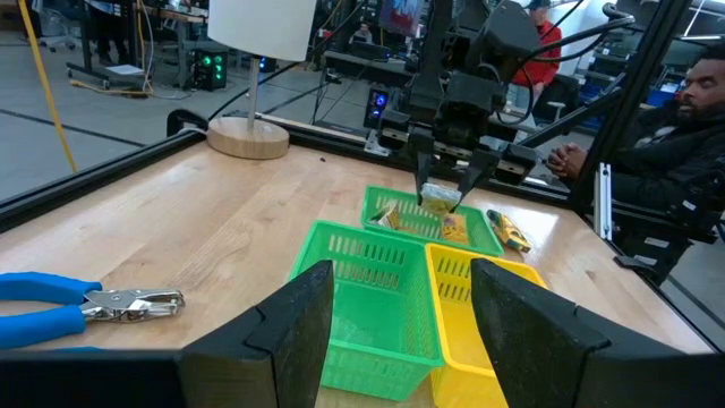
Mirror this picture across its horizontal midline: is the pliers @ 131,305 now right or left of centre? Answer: left
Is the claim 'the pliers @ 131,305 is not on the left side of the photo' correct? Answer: no
